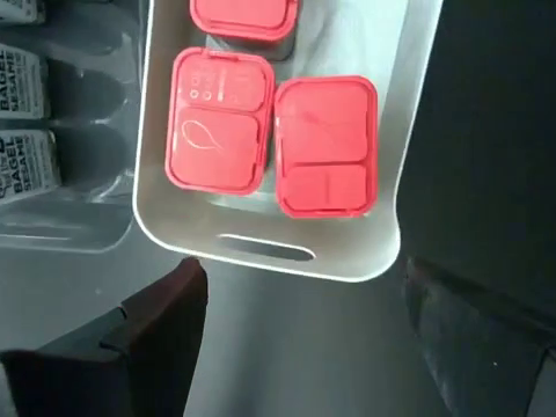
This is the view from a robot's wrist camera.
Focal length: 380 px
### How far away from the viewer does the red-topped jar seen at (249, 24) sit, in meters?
~0.162 m.

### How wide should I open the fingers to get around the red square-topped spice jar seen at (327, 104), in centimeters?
~4.8 cm.

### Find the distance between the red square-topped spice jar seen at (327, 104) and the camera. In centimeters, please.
~17.5 cm.

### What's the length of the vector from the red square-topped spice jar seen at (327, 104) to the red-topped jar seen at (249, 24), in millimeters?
~49 mm.

